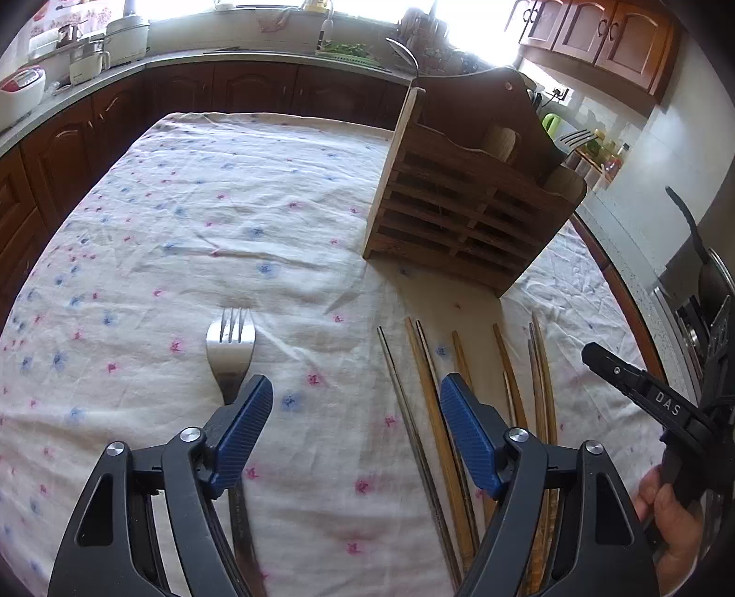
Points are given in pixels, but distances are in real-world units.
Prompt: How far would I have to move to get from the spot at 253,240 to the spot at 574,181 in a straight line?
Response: Roughly 0.261 m

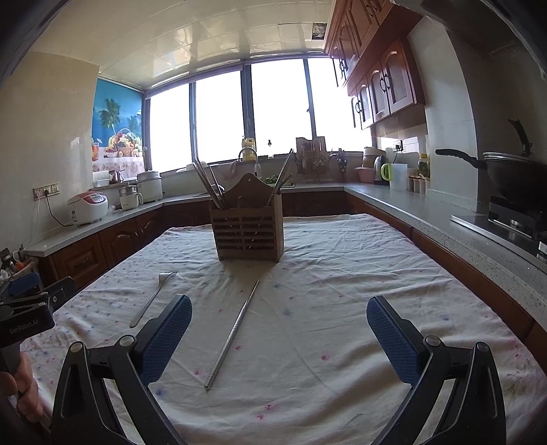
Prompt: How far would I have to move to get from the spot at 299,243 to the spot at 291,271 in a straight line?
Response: Roughly 0.150 m

